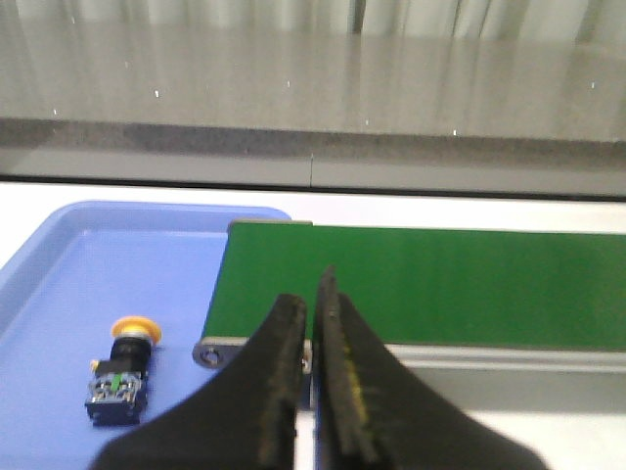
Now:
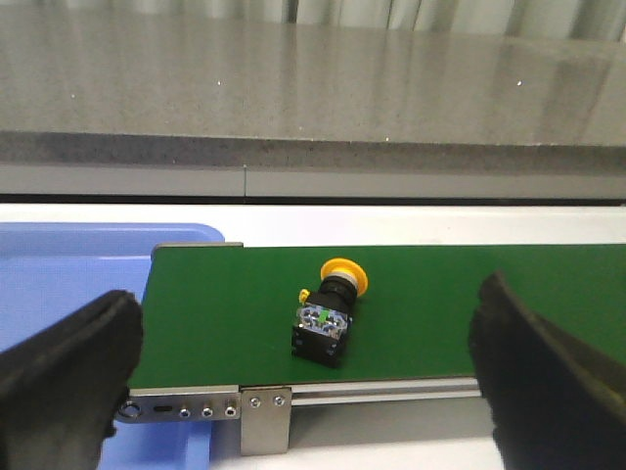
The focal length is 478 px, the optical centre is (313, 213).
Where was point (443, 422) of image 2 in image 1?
[513, 403]
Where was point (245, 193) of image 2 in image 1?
[310, 182]
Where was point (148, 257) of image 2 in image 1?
[222, 233]
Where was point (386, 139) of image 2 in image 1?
[453, 133]
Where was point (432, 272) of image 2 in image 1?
[502, 254]
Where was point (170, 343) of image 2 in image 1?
[246, 301]
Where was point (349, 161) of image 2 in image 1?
[415, 153]
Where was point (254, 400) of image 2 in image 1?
hidden
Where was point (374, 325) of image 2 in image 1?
[442, 297]
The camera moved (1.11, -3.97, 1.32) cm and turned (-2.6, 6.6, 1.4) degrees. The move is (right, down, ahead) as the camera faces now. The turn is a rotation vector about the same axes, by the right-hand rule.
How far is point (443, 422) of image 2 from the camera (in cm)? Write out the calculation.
In image 1: (513, 403)
Lens distortion: small
Without the rotation = (513, 403) rotated by (2.6, -6.6, -1.4) degrees = (452, 367)
Disparity in y = 367 - 422 = -55 px
Pixels from centre = 367 - 213 = 154 px
Depth = (focal length · move down - pixels from centre · move ahead) / disparity = (478 · (-3.97) - 154 · 1.32) / (-55) = (-1897.66 - 203.28) / (-55) = -2100.94 / (-55) = 38.2 cm
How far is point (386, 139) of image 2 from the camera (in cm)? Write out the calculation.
In image 1: (453, 133)
Lens distortion: small
Without the rotation = (453, 133) rotated by (2.6, -6.6, -1.4) degrees = (394, 110)
Disparity in y = 110 - 139 = -29 px
Pixels from centre = 110 - 213 = -103 px
Depth = (focal length · move down - pixels from centre · move ahead) / disparity = (478 · (-3.97) - (-103) · 1.32) / (-29) = (-1897.66 - (-135.96)) / (-29) = -1761.7 / (-29) = 60.7 cm
